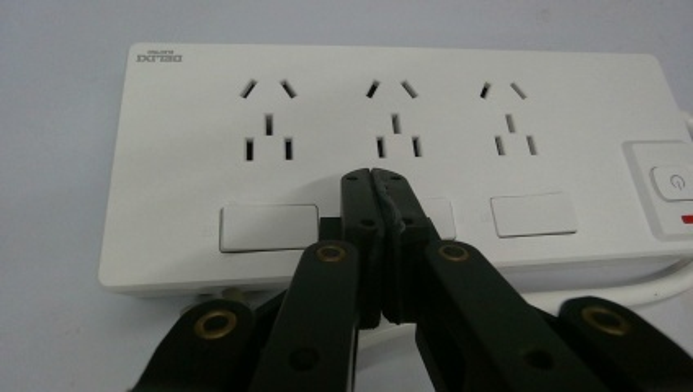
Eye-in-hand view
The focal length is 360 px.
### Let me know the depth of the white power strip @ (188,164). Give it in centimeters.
11.3 centimeters from the camera.

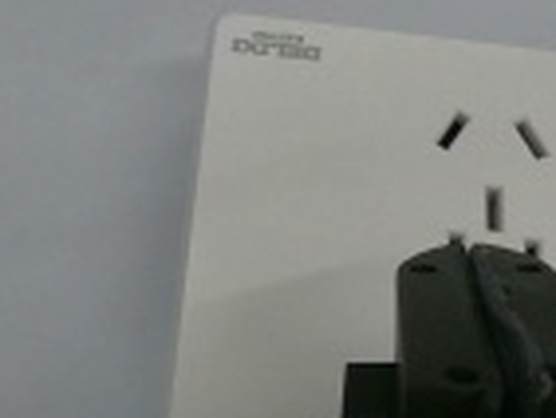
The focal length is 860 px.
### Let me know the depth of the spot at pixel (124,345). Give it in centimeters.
15.3 centimeters from the camera.

